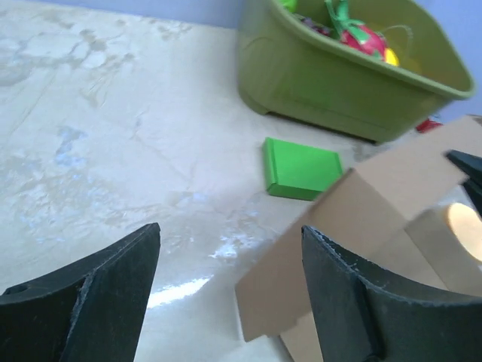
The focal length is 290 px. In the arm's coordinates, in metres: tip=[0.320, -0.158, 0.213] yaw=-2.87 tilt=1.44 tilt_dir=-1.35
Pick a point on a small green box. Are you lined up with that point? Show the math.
Small green box: pixel (300, 171)
Going straight down, the gripper lands at: (172, 306)
Gap right in the picture ≈ 0.156 m
Gap up in the picture ≈ 0.190 m
Picture right, in the arm's axes = (cos(yaw), sin(yaw)) = (cos(-2.87), sin(-2.87)) = (-0.963, -0.268)
Picture up, in the arm's axes = (-sin(yaw), cos(yaw)) = (0.268, -0.963)
Move = gap right × picture right + gap up × picture up = 0.156 × (-0.963, -0.268) + 0.190 × (0.268, -0.963) = (-0.099, -0.225) m
New position = tip + move = (0.320, -0.158) + (-0.099, -0.225) = (0.221, -0.383) m
Length of the move = √((-0.099)² + (-0.225)²) = 0.246 m
Lined up (within 0.02 m)? 0.246 ≥ 0.02, so no
